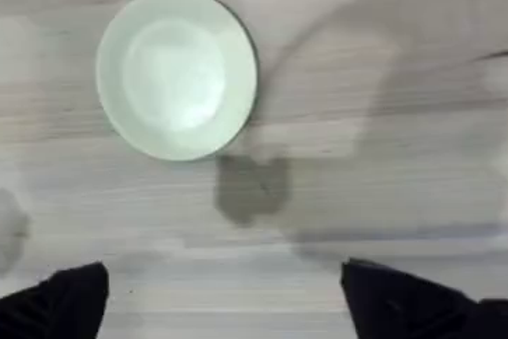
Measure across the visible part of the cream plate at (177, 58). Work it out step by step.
Real size ≈ 11.5 cm
Edges: (97, 78), (256, 78)
Size in the image = 256 - 97 = 159 px
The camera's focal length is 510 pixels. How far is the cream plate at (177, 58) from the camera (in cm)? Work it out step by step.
Depth = focal length * real size / size in the image = 510 * 11.5 / 159 = 36.9 cm
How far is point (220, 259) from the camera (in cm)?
40.0
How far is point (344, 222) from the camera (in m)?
0.37
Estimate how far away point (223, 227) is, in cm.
39.2
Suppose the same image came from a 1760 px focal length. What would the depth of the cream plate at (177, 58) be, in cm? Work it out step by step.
Depth = focal length * real size / size in the image = 1760 * 11.5 / 159 = 127.3 cm
